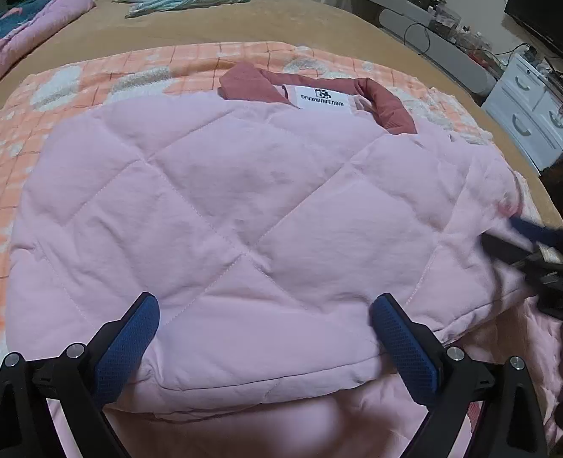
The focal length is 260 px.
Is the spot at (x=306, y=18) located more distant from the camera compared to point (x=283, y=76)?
Yes.
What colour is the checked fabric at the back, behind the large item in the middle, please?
Orange and white
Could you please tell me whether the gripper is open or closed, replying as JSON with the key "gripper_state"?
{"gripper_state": "open"}
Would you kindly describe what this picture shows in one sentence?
A puffy, quilted pale pink garment with a darker collar and a white label lies on a bed, with dark gripper parts visible at the edges of the view.
